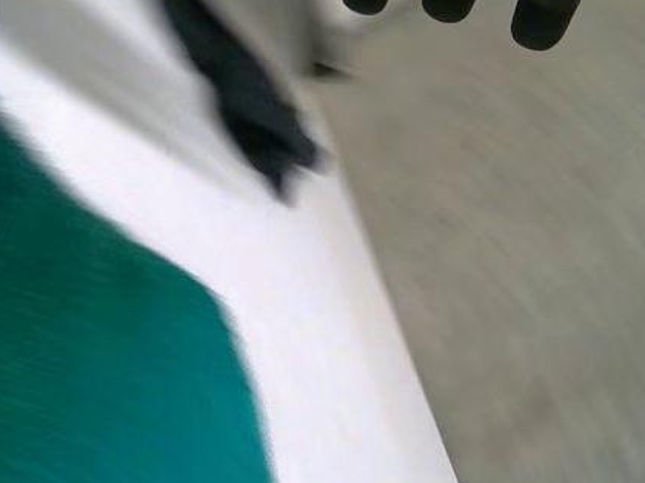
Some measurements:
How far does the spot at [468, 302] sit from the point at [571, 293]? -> 10.9 centimetres
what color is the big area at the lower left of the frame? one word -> Teal
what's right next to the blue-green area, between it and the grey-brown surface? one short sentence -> A white area lies between the two.
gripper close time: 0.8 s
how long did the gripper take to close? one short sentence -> The gripper took 0.8 s to close.
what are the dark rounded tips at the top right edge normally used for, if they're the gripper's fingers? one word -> Grasping
